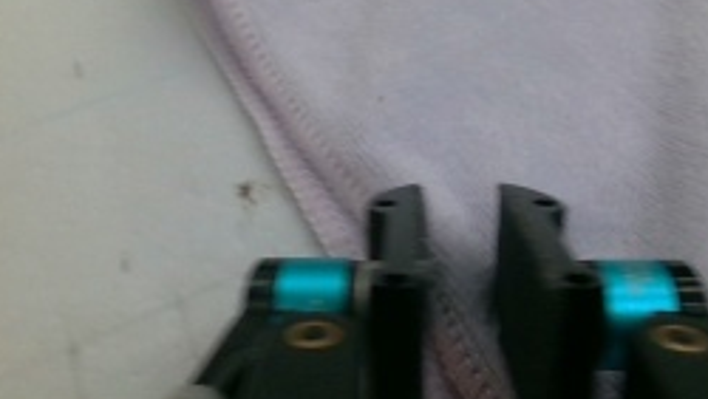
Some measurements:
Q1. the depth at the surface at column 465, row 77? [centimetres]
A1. 13.0

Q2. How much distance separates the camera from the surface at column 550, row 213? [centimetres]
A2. 8.8

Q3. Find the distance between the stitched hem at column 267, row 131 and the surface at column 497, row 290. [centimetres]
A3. 6.3

